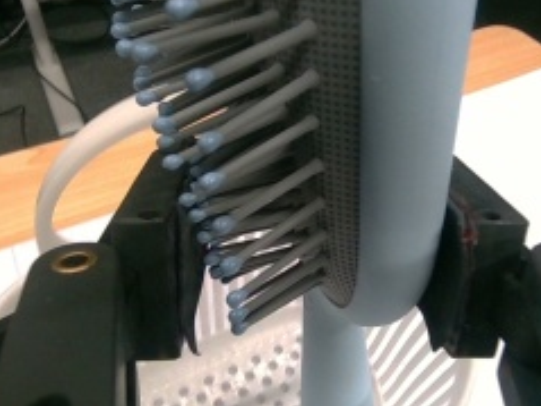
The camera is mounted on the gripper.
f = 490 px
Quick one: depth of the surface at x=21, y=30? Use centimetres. 152.8 cm
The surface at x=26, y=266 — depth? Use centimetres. 25.6 cm
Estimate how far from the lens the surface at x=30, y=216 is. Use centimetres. 30.1 cm
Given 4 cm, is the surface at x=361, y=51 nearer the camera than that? nope
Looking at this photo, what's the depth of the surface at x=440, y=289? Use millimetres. 90 mm
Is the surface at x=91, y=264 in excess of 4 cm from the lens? yep
